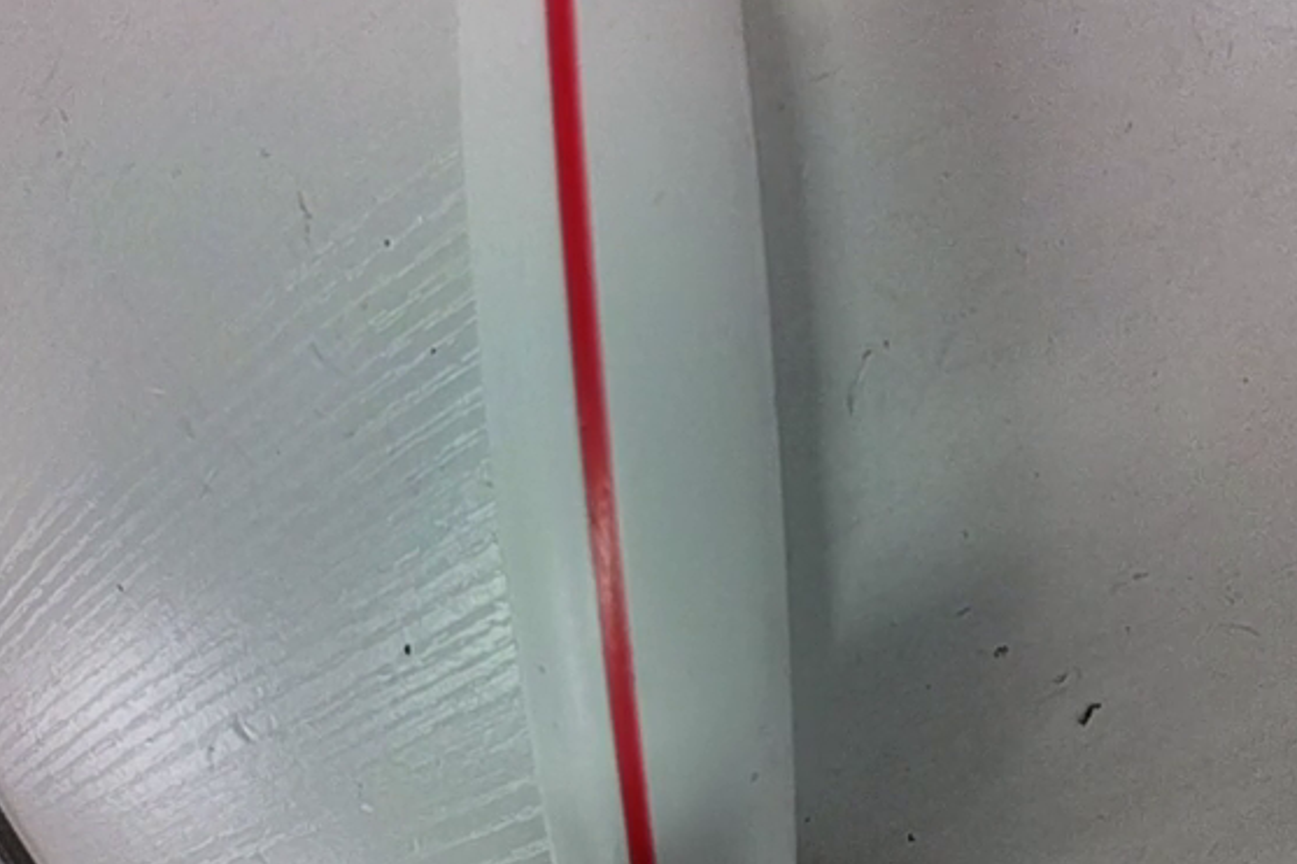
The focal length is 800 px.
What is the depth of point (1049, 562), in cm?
8.1
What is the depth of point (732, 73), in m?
0.067
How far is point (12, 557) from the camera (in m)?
0.107
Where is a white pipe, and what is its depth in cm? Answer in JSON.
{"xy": [622, 322], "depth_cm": 6.6}
